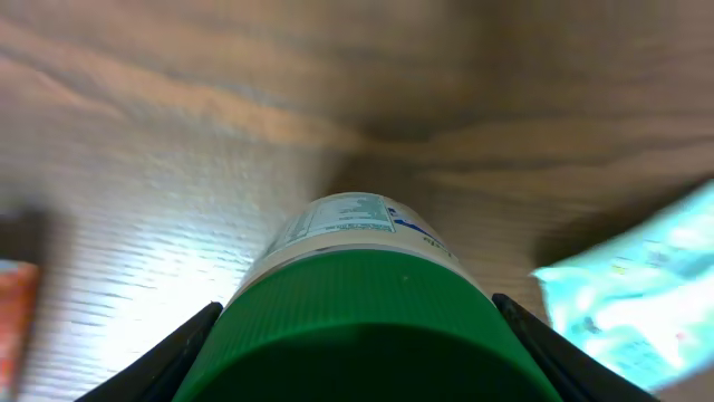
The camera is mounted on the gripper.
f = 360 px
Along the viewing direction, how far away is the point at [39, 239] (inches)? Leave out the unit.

6.4

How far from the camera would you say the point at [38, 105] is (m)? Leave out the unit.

0.157

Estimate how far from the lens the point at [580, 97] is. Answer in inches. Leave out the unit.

7.2

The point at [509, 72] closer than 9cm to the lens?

nope

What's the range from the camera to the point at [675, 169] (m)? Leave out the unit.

0.191

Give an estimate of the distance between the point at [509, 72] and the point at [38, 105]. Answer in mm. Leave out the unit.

217

